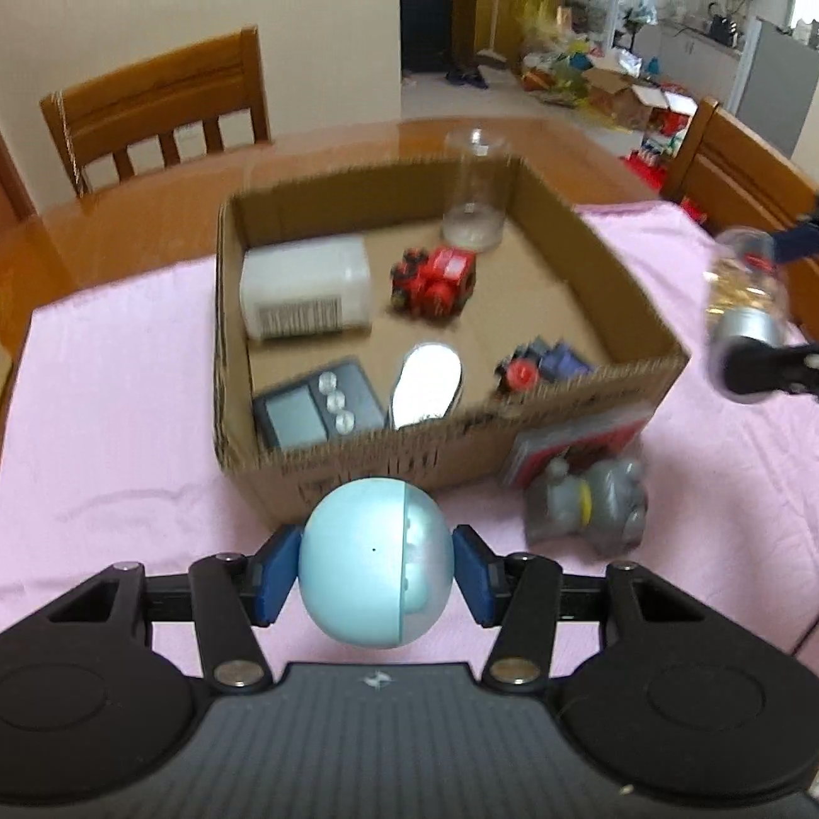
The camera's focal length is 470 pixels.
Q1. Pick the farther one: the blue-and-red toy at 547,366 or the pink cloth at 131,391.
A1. The pink cloth

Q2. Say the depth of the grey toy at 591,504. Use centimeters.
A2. ~22.3 centimeters

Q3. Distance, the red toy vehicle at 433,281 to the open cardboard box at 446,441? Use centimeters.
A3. ~13.0 centimeters

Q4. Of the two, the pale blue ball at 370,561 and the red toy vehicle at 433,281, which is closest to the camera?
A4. The pale blue ball

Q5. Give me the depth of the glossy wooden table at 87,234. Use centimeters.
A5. ~43.2 centimeters

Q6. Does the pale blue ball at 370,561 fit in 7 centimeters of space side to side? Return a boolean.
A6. True

